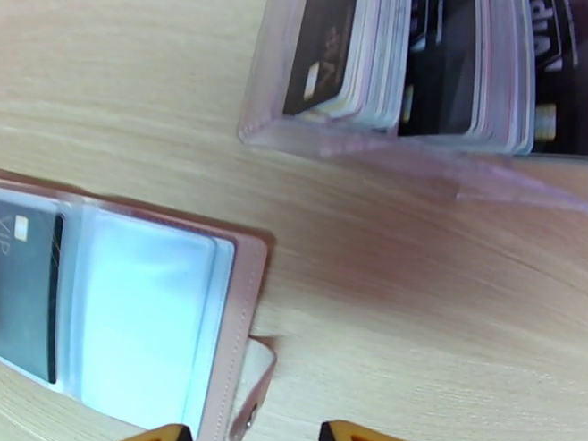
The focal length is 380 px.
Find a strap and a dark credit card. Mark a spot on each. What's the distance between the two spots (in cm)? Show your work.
Strap: pixel (259, 360), depth ≈ 15.5 cm
Dark credit card: pixel (23, 234), depth ≈ 15.5 cm
Offset across the image ≈ 12.4 cm
Depth offset = 15.5 − 15.5 = 0.0 cm
Distance = √(offset across the image² + depth offset²) = √(12.4² + 0.0²) = 12.4 cm
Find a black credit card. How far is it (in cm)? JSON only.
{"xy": [441, 80], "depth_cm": 7.7}
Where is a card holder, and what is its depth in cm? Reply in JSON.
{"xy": [121, 304], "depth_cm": 16.1}
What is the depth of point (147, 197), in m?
0.154
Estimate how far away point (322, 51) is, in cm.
9.8
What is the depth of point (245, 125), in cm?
14.3
